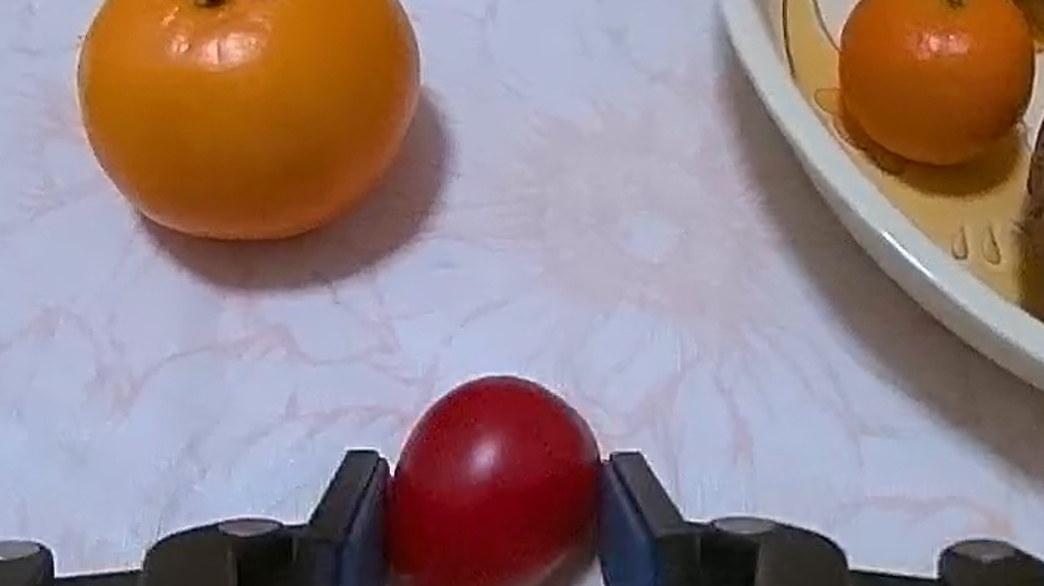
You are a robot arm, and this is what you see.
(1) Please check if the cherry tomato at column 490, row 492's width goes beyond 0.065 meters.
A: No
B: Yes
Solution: A
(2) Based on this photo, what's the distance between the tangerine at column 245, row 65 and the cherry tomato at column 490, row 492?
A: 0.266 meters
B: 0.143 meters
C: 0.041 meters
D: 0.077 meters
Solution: D
